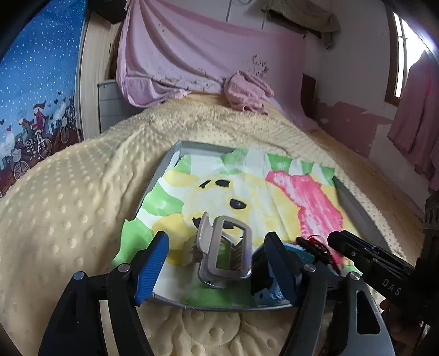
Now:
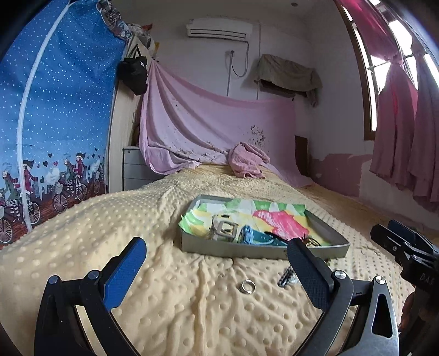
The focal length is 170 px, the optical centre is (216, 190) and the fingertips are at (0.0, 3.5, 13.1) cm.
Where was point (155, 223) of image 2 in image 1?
[89, 223]
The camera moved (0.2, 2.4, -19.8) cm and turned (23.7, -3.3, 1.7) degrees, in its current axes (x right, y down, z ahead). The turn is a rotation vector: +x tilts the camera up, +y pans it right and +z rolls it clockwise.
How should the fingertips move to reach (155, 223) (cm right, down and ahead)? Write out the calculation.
Same point in image 1: (89, 223)
Lens distortion: noticeable, but triangulation still works here
With the camera's turn undone = (89, 223) rotated by (-23.7, 3.3, -1.7) degrees = (84, 309)
Shift in y = 309 − 223 = 86 px
Pixels from centre = 309 − 190 = 119 px
Depth = (focal length × move down − pixels from centre × move ahead) ÷ shift = (170 × 2.4 − 119 × (-19.8)) ÷ 86 = (408 − (-2356.2)) ÷ 86 = 2764.2 ÷ 86 = 32.1 cm
Right of the camera ≈ -12.4 cm
Down from the camera ≈ 6.5 cm
Offset = (right, down, depth) − fingertips = (-12.4, 6.5, 32.1) − (0.0, 3.5, 13.1) = (-12.4, 3.0, 19.0) cm
Between the fingers? no
